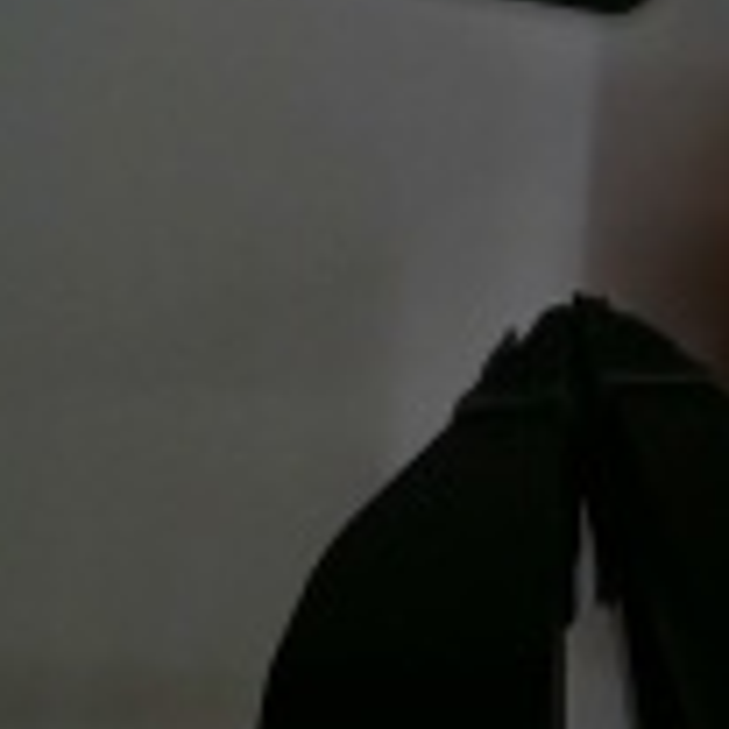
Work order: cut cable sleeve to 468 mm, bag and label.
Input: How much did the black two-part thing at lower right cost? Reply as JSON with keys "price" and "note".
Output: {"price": null, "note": "can't tell the price from a photo"}
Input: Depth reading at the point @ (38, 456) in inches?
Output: 9.2 inches
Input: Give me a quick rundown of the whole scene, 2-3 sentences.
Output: The view is dim and blurry, mostly a plain grey surface with a lighter band and a brownish area at the right. A dark two-part shape, likely the gripper's jaws, comes in from the lower right, with a narrow pale gap between its halves. A small piece of something black also shows at the top edge.
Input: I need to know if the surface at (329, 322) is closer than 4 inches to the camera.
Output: no
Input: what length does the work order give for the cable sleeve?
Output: 468 mm
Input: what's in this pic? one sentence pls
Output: A dark, blurry close-up of black gripper-like fingers in front of a mostly plain grey background.
